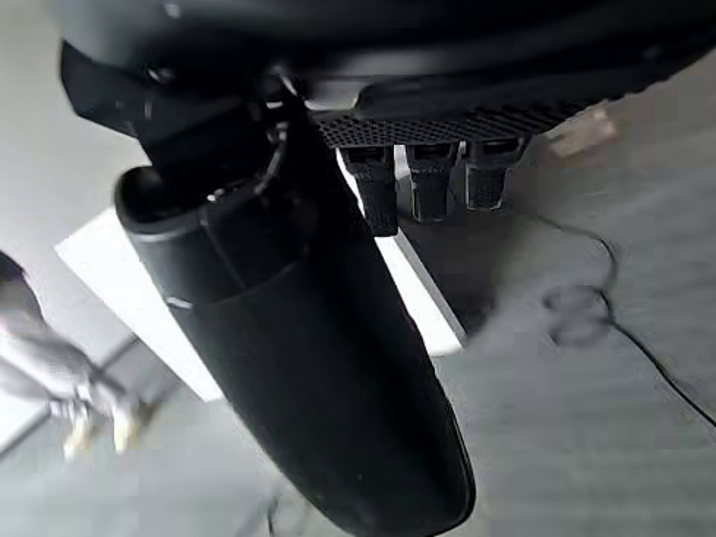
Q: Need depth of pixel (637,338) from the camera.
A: Close to 90.0 centimeters.
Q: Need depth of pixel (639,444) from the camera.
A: Close to 73.4 centimeters.
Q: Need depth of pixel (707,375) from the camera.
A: Close to 75.3 centimeters.
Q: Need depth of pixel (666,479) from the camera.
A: Close to 66.8 centimeters.
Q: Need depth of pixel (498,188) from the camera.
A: Close to 15.2 centimeters.
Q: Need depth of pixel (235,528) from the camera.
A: Close to 116.0 centimeters.
